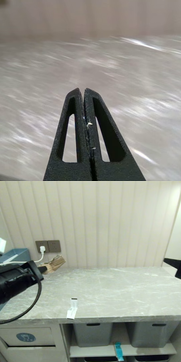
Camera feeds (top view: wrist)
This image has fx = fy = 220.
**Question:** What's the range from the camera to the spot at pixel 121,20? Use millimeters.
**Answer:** 694 millimeters

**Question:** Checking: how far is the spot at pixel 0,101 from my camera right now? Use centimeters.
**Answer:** 57.5 centimeters

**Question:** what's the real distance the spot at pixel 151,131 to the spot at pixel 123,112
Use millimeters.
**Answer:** 74 millimeters

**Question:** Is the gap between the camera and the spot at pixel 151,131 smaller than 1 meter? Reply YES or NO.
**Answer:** YES

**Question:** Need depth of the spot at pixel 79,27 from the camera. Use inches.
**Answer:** 29.2 inches

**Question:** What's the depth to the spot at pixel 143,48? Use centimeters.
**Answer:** 66.4 centimeters

